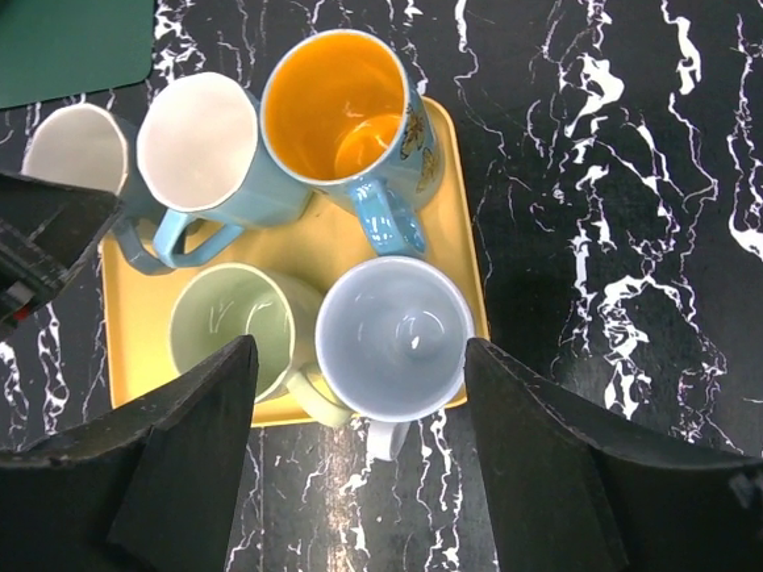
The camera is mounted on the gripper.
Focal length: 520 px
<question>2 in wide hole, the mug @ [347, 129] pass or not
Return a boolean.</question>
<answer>False</answer>
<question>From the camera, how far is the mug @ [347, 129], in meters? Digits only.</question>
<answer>0.369</answer>
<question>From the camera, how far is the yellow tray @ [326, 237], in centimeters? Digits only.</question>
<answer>38.9</answer>
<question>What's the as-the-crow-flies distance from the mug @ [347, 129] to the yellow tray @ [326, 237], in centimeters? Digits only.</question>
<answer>8.0</answer>
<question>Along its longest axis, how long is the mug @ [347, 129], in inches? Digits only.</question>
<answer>5.0</answer>
